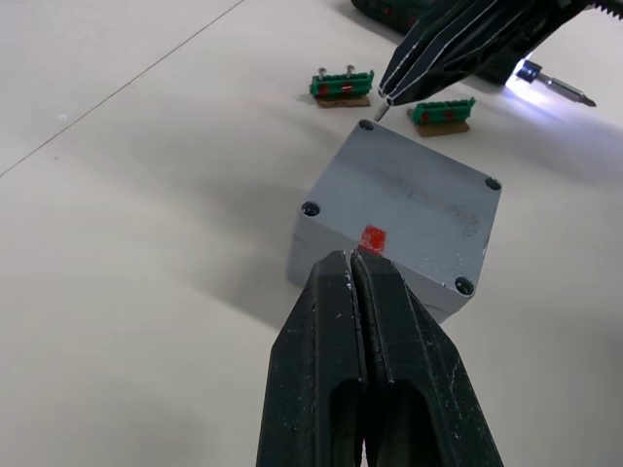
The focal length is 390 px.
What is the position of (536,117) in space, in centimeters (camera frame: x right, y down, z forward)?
(19.4, -9.9, 32.6)

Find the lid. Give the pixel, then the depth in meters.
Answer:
(408, 208), 0.166 meters

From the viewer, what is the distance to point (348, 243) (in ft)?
0.495

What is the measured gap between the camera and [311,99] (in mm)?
282

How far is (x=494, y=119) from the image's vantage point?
31.2 centimetres

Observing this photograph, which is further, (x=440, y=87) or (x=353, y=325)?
(x=440, y=87)

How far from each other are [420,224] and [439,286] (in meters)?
0.029

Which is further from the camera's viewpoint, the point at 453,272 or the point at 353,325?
the point at 453,272

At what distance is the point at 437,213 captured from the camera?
16.7 centimetres

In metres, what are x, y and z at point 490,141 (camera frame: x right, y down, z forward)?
(0.137, -0.070, 0.293)

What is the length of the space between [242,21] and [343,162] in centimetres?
22.7

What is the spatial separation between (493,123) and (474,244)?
0.627 feet

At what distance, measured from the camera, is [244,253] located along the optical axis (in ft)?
0.646

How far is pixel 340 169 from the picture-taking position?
6.76 inches

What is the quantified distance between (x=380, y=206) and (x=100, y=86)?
0.214m

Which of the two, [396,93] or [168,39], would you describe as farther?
[168,39]

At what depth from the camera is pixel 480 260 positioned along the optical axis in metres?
0.157

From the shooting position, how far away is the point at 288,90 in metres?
0.282
